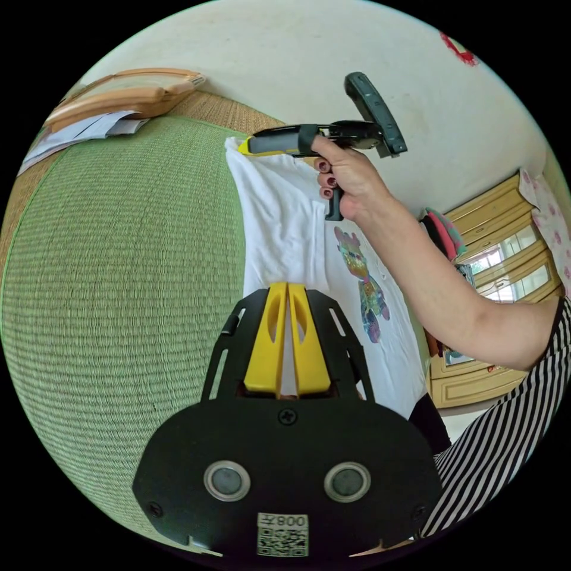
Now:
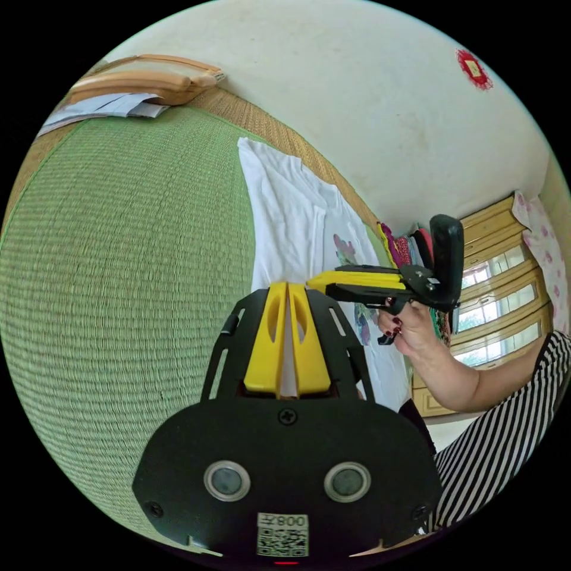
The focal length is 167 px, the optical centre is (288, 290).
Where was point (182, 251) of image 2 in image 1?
[165, 265]
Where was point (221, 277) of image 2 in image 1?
[206, 288]
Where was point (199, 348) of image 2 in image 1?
[187, 361]
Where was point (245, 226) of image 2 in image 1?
[231, 230]
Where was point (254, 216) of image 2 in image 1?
[242, 218]
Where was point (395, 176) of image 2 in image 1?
[397, 161]
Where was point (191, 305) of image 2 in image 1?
[177, 319]
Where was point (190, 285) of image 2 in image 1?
[175, 300]
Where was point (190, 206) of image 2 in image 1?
[171, 218]
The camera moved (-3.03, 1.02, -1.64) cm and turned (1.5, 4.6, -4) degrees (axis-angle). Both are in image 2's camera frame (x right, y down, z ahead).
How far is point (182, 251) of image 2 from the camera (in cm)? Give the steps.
Same point in image 1: (165, 265)
Lens distortion: too large to triangulate
Estimated depth: about 16.6 cm
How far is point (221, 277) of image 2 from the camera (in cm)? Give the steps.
Same point in image 1: (206, 288)
Lens distortion: too large to triangulate
Estimated depth: about 19.4 cm
